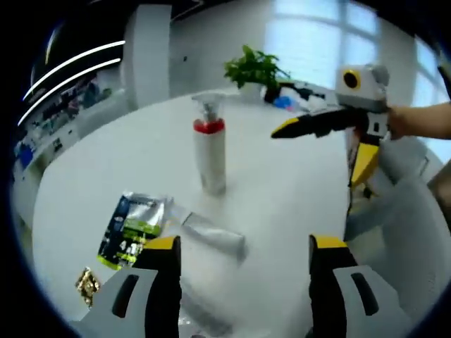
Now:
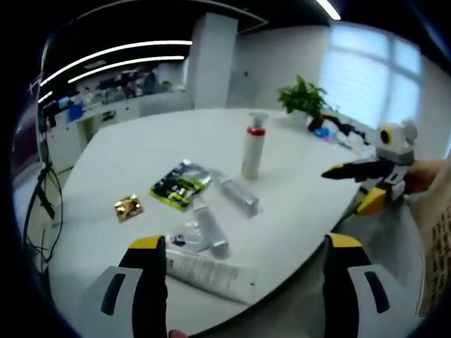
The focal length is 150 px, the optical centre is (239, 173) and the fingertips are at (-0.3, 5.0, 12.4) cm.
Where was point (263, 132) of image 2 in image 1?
[221, 124]
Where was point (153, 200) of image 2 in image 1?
[107, 269]
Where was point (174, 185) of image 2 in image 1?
[122, 241]
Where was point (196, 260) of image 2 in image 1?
out of view
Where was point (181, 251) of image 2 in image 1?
out of view
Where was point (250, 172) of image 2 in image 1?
[214, 185]
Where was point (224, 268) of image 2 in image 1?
out of view
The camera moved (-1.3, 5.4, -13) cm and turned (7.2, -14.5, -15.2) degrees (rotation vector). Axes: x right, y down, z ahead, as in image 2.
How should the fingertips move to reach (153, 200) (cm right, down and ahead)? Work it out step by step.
Same point in image 1: (107, 269)
Lens distortion: too large to triangulate
Estimated depth: about 28.5 cm
Right of the camera: about -18.7 cm
Down from the camera: about 5.8 cm
Offset = (right, down, depth) - fingertips = (-18.7, 5.8, 28.5) - (-0.3, 5.0, 12.4) = (-18.4, 0.8, 16.1) cm
Between the fingers? no
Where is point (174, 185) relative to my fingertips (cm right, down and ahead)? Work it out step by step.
Same point in image 1: (122, 241)
Lens distortion: too large to triangulate
Estimated depth: about 32.8 cm
Right of the camera: about -15.4 cm
Down from the camera: about 2.8 cm
Offset = (right, down, depth) - fingertips = (-15.4, 2.8, 32.8) - (-0.3, 5.0, 12.4) = (-15.1, -2.2, 20.4) cm
Between the fingers? no
